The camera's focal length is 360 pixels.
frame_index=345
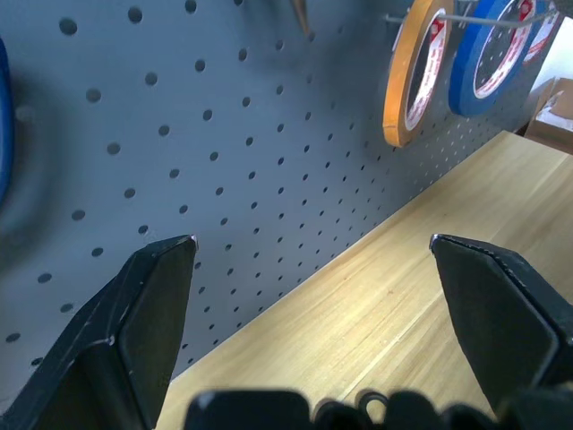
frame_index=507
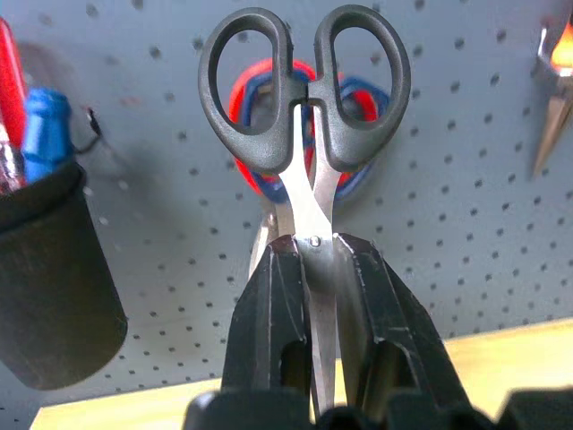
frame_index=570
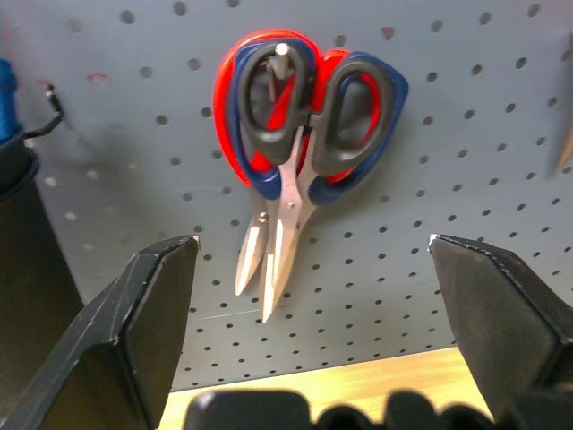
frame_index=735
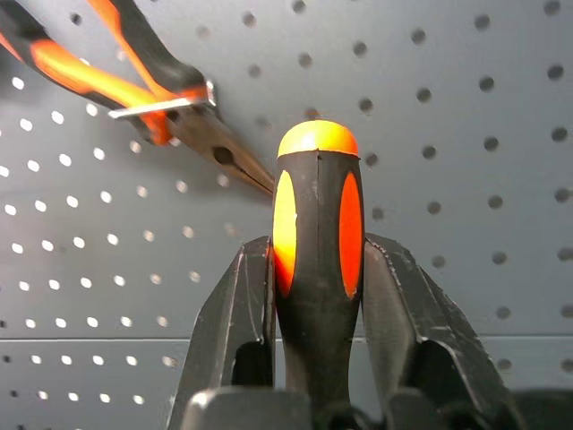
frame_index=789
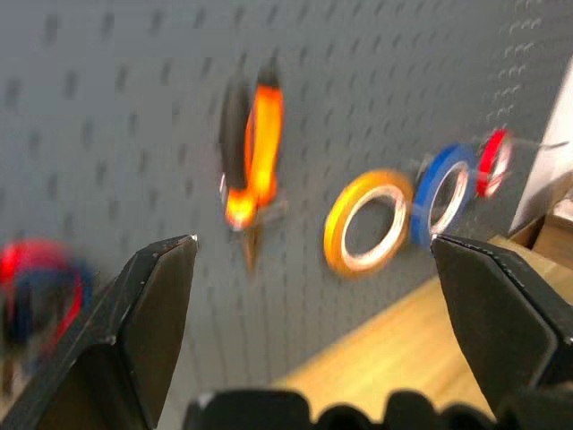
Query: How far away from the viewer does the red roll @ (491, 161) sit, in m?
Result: 0.385 metres
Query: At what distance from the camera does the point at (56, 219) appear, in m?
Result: 0.189 metres
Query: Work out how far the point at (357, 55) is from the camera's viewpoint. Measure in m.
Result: 0.254 metres
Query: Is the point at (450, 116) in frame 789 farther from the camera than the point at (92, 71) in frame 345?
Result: yes
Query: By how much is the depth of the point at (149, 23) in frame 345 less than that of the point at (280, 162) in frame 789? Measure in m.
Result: 0.113 metres
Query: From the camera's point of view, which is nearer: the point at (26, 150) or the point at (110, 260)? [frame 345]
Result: the point at (26, 150)
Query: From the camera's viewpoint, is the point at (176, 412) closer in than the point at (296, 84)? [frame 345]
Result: no
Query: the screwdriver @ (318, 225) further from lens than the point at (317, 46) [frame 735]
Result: no
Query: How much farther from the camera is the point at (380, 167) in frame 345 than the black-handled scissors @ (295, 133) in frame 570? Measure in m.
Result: 0.179 metres
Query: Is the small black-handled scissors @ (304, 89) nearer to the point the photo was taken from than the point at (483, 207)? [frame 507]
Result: yes
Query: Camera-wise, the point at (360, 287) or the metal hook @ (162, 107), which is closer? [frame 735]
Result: the point at (360, 287)
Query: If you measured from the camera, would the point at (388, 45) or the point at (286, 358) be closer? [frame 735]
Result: the point at (286, 358)
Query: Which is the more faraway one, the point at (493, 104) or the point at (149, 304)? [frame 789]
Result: the point at (493, 104)
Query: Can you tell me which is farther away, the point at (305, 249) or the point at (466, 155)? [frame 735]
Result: the point at (466, 155)
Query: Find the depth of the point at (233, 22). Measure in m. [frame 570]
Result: 0.161 metres
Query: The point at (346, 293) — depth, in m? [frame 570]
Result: 0.273 metres
